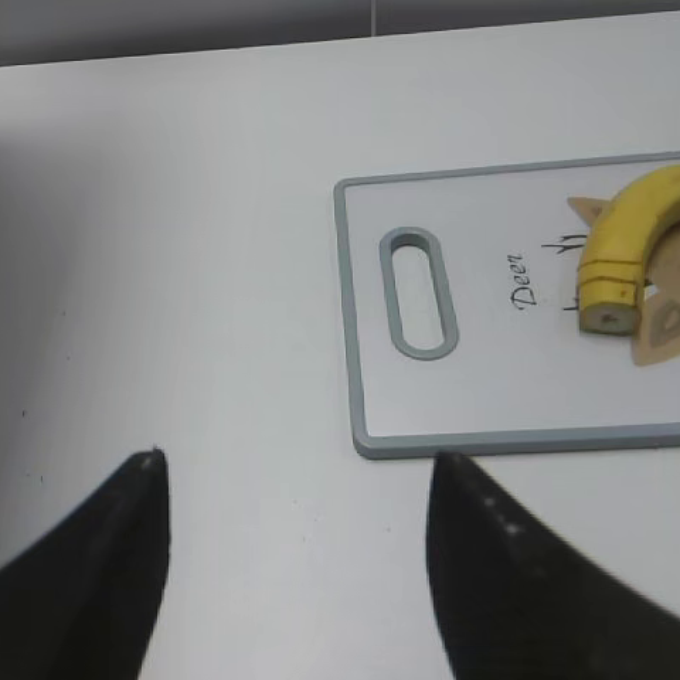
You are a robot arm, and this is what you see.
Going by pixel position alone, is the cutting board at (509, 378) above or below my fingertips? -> above
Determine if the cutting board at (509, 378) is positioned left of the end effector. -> no
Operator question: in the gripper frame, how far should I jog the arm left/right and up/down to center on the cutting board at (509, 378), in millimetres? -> 123 millimetres to the right / 98 millimetres down
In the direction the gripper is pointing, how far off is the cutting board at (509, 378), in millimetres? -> 257 millimetres
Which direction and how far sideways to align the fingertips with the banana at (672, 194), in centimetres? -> 23.2 centimetres to the right
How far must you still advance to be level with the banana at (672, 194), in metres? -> 0.329 metres
